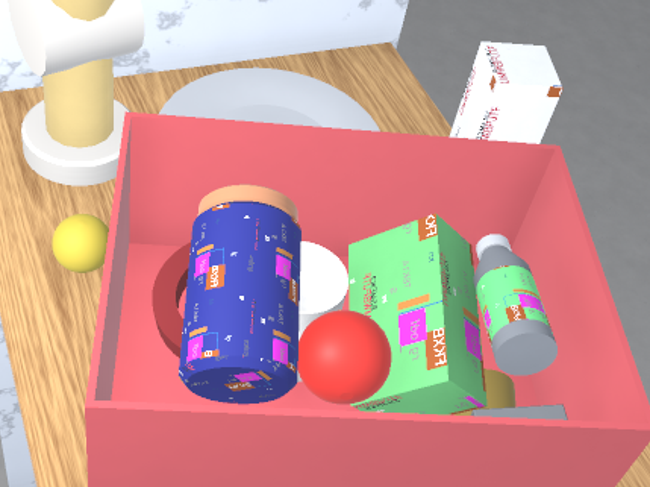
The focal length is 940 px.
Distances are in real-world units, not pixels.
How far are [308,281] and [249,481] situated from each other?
8.76 inches

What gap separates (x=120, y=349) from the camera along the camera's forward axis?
0.855m

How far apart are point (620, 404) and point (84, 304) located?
481 mm

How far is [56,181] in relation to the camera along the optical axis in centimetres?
97.7

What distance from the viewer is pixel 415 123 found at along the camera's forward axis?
1142mm

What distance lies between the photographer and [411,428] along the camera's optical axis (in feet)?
2.178

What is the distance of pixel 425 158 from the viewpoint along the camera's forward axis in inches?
34.55

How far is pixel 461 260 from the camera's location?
837 millimetres

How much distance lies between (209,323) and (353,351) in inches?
4.63

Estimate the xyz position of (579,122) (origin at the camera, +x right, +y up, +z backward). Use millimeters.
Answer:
(736, 351, -2743)

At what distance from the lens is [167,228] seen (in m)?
0.927

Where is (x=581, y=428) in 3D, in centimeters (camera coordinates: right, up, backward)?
(18.0, -13.0, -67.6)

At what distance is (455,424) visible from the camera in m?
0.662

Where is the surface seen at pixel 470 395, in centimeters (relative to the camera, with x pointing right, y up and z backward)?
(11.6, -12.1, -76.7)

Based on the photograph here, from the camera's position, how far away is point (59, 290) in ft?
2.925
